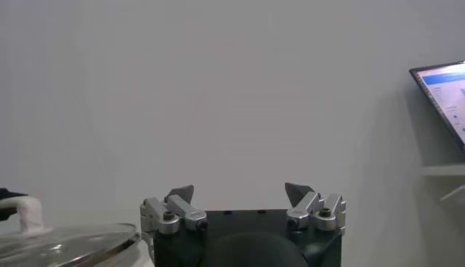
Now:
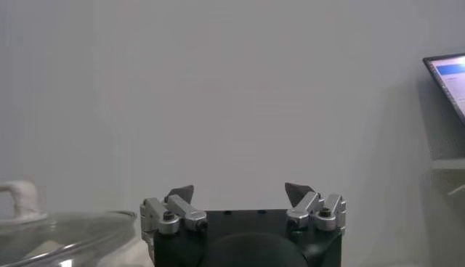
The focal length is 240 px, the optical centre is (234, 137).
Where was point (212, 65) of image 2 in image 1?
[208, 81]
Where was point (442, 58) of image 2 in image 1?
[427, 69]
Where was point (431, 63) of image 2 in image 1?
[418, 74]
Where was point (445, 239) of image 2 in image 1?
[439, 243]
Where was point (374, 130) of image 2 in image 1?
[367, 139]
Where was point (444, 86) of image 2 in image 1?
[430, 96]
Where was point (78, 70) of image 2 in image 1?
[77, 88]
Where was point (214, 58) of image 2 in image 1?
[210, 74]
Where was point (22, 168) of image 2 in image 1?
[21, 188]
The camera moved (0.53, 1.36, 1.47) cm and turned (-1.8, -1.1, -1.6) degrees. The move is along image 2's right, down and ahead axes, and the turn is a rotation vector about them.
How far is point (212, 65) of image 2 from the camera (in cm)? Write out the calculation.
In image 1: (208, 81)
Lens distortion: small
With the camera's turn undone = (208, 81) rotated by (1.8, 1.1, 1.6) degrees = (214, 72)
Shift in y = 72 - 65 = 7 px, too small to triangulate
Depth by eye ~ 59.0 cm
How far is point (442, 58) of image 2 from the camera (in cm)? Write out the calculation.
In image 1: (427, 69)
Lens distortion: small
With the camera's turn undone = (427, 69) rotated by (1.8, 1.1, 1.6) degrees = (439, 65)
Shift in y = 65 - 58 = 7 px, too small to triangulate
Depth by eye ~ 59.5 cm
